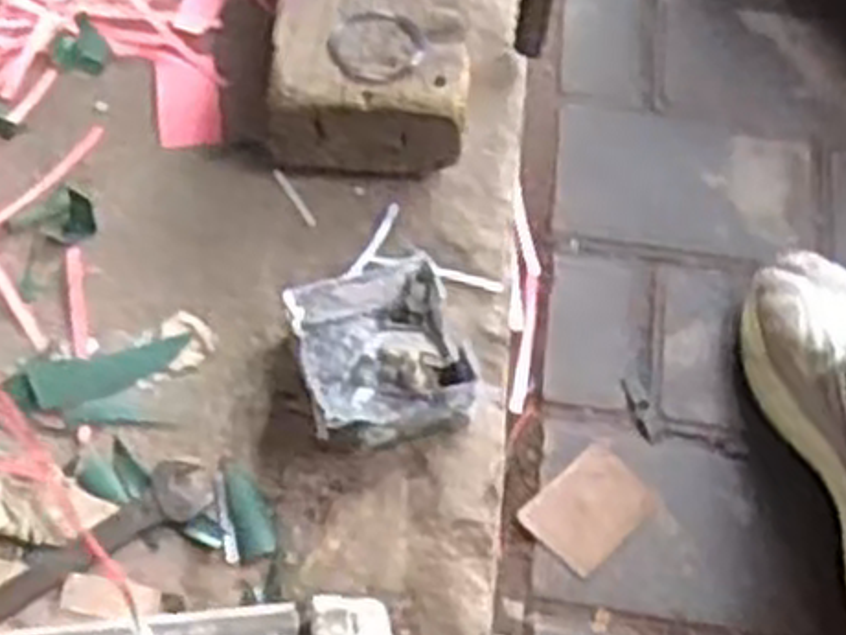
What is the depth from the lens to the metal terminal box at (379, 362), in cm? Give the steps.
Edges: (354, 266), (409, 444)
Real size across the view ≈ 8.6 cm
Apparent size = sqrt((409 - 354)^2 + (444 - 266)^2) = 186 px
Focal length ≈ 1410 px
Distance = focal length * real size / apparent size = 1410 * 8.6 / 186 = 65.2 cm
